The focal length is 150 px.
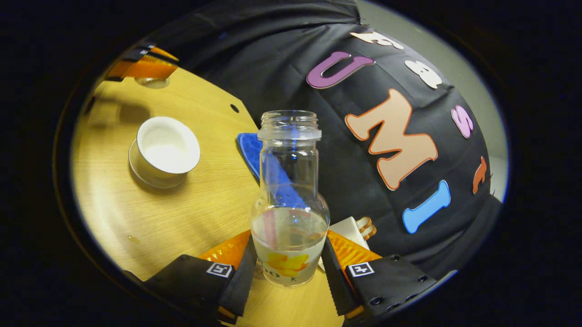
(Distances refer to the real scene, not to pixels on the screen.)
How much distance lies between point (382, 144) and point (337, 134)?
0.165 metres

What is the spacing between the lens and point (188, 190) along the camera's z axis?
0.196 metres

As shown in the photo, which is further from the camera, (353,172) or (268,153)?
(353,172)

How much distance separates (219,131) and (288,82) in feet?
1.232

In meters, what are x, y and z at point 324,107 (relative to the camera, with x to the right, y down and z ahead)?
(0.125, -0.255, 0.495)

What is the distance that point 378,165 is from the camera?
43.0 centimetres

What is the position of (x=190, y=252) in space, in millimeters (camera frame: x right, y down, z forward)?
(-135, 130, 127)

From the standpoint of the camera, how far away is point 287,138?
0.084 meters

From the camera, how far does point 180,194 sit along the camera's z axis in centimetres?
17.7

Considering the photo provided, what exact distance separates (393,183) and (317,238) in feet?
1.503

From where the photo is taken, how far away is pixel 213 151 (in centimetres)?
30.9

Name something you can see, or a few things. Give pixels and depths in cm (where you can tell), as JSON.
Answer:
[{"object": "teacup", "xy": [166, 147]}, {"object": "uncapped bottle", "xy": [289, 200], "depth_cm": 9.3}]

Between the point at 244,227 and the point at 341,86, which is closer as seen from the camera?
the point at 244,227

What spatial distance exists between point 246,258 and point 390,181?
19.55 inches

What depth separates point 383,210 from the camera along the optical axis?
1.384 ft

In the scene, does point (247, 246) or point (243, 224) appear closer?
point (247, 246)

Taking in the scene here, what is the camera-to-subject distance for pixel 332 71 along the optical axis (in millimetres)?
460

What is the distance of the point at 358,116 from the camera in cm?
44.8
